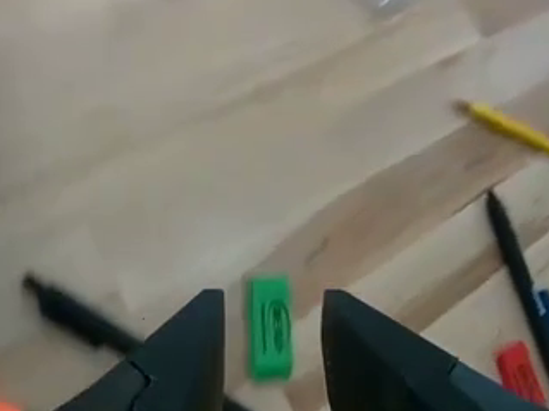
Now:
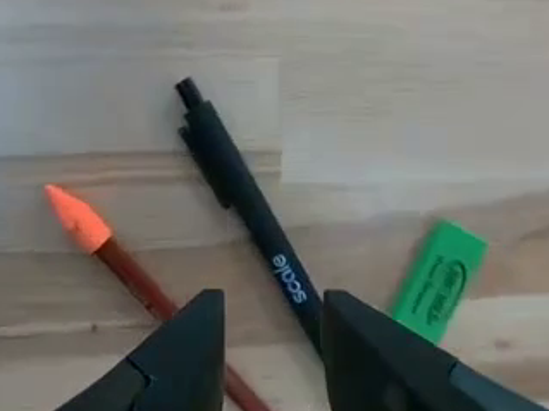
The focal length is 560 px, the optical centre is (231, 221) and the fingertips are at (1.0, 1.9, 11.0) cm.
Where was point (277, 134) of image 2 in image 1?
[110, 279]
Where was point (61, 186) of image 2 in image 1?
out of view
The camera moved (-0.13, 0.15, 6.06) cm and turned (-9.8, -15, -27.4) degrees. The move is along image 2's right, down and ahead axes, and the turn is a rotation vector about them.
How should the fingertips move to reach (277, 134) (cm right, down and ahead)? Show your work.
In image 1: (110, 279)
Lens distortion: small
Corrected for the turn = (110, 279) rotated by (9.8, 15, 27.4) degrees = (263, 159)
Parallax in y = 159 - 134 = 25 px
Pixels from centre = 159 - 221 = -62 px
Depth = (focal length * move down - pixels from centre * move ahead) / parallax = (560 * 0.15 - (-62) * 6.06) / 25 = (84 - (-375.72)) / 25 = 459.72 / 25 = 18.4 cm
Right of the camera = (x - centre x) * depth / focal length = (277 - 231) * 18.4 / 560 = 1.5 cm
Down from the camera = (y - centre y) * depth / focal length = (134 - 221) * 18.4 / 560 = -2.9 cm
Offset = (right, down, depth) - fingertips = (1.5, -2.9, 18.4) - (1.0, 1.9, 11.0) = (0.5, -4.8, 7.4) cm
Would the fingertips close on that exact spot? no
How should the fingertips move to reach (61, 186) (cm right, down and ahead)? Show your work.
In image 1: out of view, so can't triangulate
Depth by eye ≈ 17.6 cm
Right of the camera = (x - centre x) * depth / focal length = (61 - 231) * 17.6 / 560 = -5.3 cm
Down from the camera = (y - centre y) * depth / focal length = (186 - 221) * 17.6 / 560 = -1.1 cm
Offset = (right, down, depth) - fingertips = (-5.3, -1.1, 17.6) - (1.0, 1.9, 11.0) = (-6.3, -3.0, 6.6) cm
Would the fingertips close on that exact spot? no
